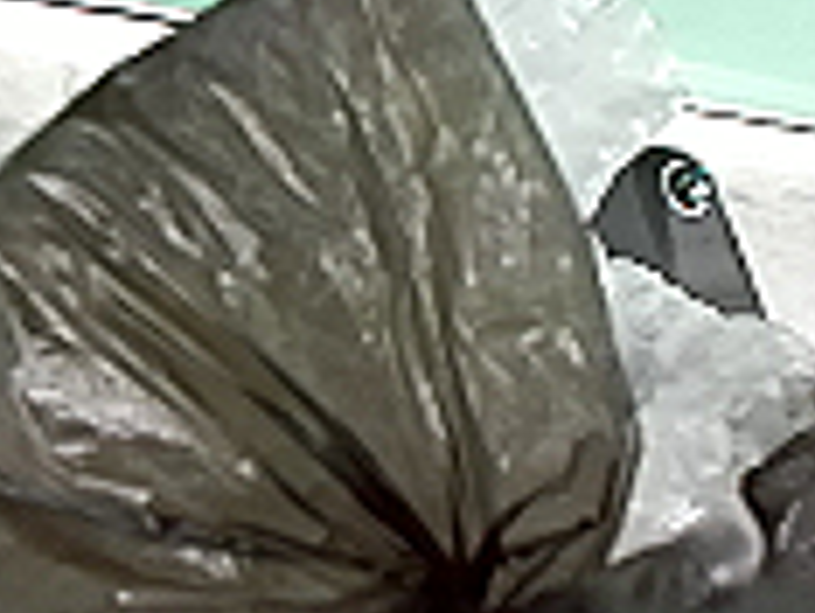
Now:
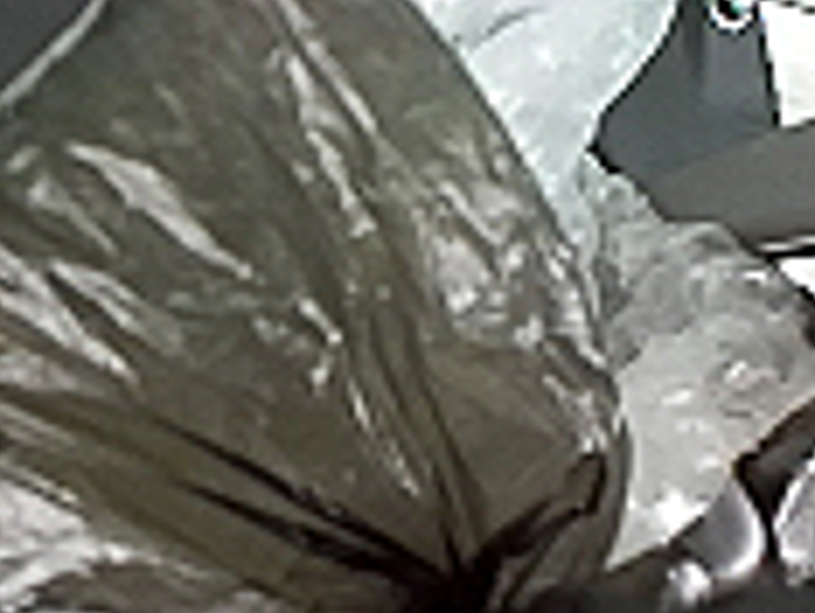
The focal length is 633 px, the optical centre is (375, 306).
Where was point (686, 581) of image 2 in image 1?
out of view
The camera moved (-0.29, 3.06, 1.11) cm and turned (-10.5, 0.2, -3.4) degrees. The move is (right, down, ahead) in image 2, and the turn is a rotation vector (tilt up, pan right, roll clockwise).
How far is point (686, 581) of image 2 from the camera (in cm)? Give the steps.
In image 1: out of view, so can't triangulate
Estimated depth ≈ 12.3 cm
